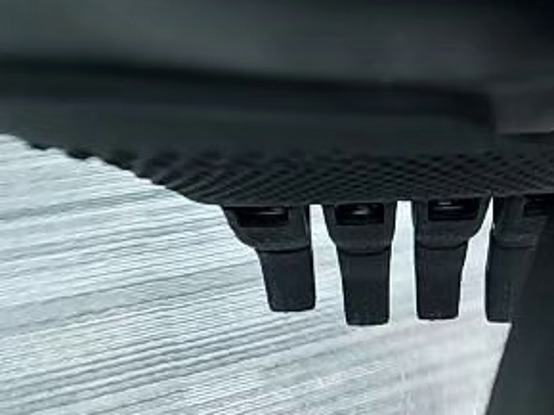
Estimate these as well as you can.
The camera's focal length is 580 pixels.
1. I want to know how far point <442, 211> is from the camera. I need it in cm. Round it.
around 12 cm
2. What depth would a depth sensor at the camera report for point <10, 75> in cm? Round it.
around 6 cm
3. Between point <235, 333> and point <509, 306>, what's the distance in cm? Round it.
around 48 cm
